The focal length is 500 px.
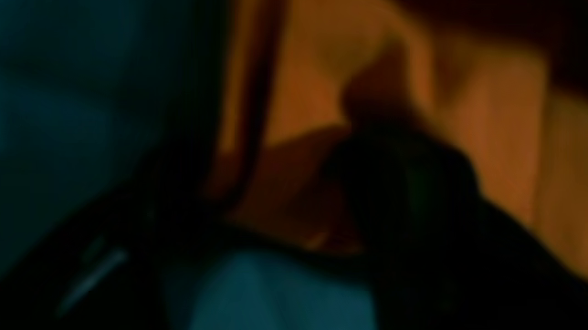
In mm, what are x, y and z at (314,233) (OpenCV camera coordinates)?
(5, 16, 112)

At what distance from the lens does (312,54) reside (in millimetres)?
111

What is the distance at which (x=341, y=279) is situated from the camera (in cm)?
12.8

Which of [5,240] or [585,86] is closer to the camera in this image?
[5,240]

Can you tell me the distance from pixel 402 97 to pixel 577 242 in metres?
0.069

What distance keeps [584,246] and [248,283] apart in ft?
0.310

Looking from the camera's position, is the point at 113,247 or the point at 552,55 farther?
the point at 552,55

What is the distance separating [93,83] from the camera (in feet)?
0.370

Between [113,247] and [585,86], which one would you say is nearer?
[113,247]

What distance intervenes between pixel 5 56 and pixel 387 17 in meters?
0.084

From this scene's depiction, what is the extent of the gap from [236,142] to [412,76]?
0.044m

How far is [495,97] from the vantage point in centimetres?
12.6

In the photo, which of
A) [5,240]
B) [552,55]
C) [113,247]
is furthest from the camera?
[552,55]

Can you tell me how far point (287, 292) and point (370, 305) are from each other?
24 mm

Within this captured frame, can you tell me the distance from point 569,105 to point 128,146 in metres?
0.120

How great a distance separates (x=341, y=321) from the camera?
128mm

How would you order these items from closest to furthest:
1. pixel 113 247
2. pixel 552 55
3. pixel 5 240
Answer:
pixel 113 247, pixel 5 240, pixel 552 55

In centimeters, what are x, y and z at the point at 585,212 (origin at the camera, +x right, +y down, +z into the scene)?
(8.3, 1.4, 13.8)

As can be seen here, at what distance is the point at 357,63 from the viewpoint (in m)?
0.114

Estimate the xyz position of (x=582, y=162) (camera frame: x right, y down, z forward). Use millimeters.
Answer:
(82, 0, 141)

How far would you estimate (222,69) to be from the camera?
0.398 feet

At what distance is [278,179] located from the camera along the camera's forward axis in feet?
0.348

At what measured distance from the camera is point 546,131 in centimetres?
13.9
